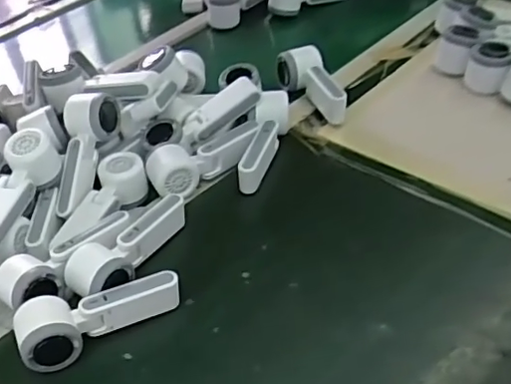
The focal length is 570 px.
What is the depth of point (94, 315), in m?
0.545
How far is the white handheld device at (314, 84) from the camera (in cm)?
80.6
